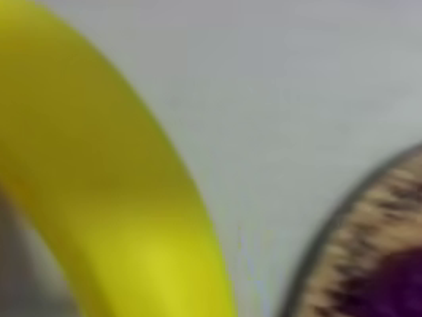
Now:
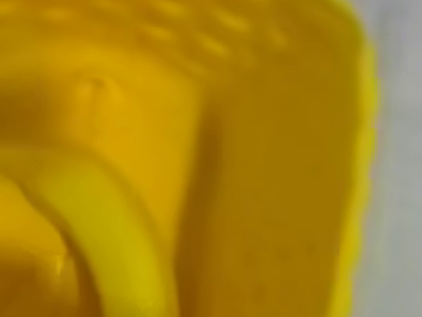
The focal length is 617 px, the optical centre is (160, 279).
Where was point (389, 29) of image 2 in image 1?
out of view
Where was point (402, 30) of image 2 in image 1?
out of view
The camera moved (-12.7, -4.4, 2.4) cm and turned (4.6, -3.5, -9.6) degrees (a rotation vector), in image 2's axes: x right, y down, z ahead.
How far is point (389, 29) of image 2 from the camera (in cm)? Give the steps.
Match in image 1: out of view, so can't triangulate
Depth ~ 30.8 cm
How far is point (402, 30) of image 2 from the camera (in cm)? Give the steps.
Match in image 1: out of view, so can't triangulate
Depth ~ 30.8 cm
